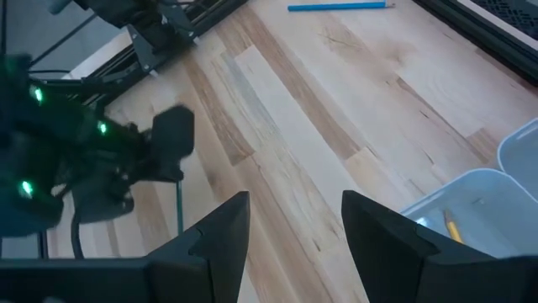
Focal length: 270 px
the short yellow pencil at (451, 225) left-right relation to gripper:
right
the short yellow pencil at (451, 225) up/down from approach axis (gripper frame):
117 millimeters down
fingertip plane to the short yellow pencil at (451, 225):
146 millimeters
